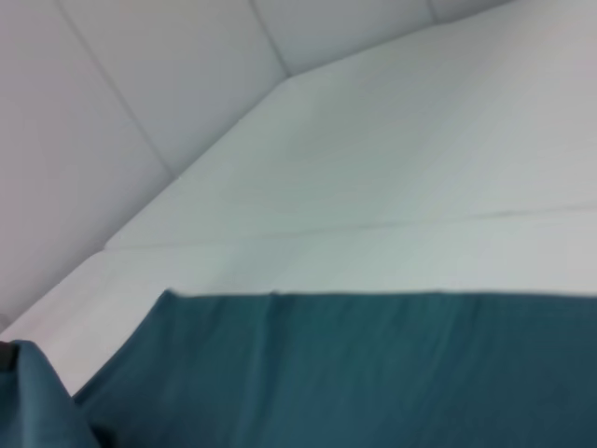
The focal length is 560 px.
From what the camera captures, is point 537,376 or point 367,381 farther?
point 367,381

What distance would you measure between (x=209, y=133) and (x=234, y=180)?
1.003ft

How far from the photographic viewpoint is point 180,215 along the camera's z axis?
88.8cm

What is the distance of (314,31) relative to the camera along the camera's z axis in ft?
3.861

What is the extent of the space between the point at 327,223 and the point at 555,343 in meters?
0.309

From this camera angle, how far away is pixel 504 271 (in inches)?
15.96

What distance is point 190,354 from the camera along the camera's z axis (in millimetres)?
520

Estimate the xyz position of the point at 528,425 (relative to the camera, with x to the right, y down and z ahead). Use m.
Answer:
(0.116, 0.102, 0.294)

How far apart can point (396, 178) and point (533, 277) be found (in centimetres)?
24.6

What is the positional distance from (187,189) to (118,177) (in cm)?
13.6

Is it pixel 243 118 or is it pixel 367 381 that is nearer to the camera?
pixel 367 381

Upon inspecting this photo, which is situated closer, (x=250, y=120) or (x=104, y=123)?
(x=104, y=123)

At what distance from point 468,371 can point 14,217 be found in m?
0.795

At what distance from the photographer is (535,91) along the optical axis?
2.022 feet

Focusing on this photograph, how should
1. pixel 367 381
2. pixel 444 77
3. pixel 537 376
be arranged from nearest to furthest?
pixel 537 376, pixel 367 381, pixel 444 77

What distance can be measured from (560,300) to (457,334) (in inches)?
2.62

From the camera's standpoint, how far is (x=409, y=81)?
0.853 metres

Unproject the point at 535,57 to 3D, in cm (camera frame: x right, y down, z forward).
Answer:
(28.1, -20.5, 69.1)

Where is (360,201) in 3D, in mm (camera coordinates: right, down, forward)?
(62, -27, 608)

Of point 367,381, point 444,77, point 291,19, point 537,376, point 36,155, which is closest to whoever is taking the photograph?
point 537,376

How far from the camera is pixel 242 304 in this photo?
0.553 m

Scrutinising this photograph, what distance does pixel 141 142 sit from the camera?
105.4cm

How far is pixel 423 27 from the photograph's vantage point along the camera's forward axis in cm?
104.2
